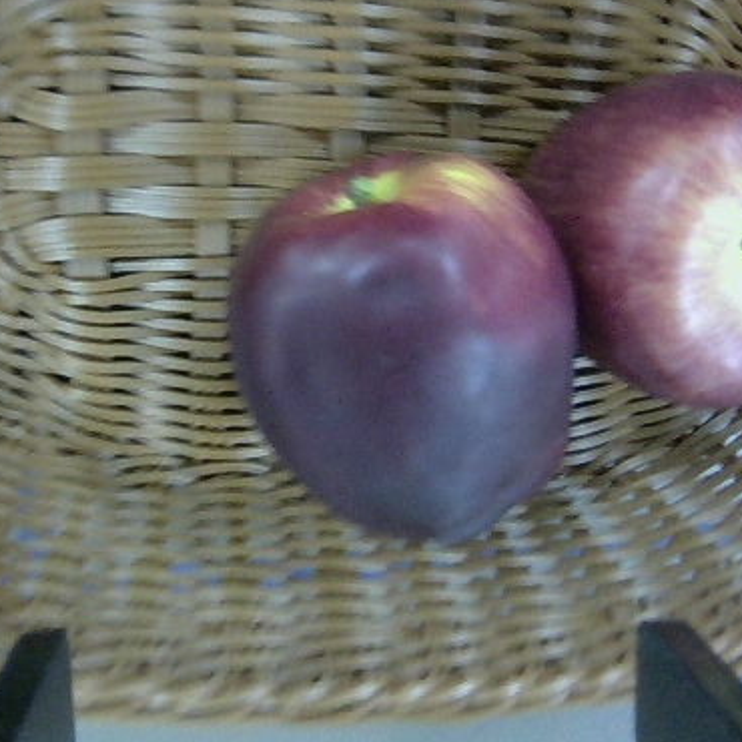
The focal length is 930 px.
| the dark maroon apple seen at 406,331 left or right of hand | right |
| gripper-frame offset to the red apple seen at 726,225 | right: 0.082 m, up: 0.071 m, forward: 0.043 m |
| vertical aim offset for the dark maroon apple seen at 406,331, gripper frame | up: 0.050 m |
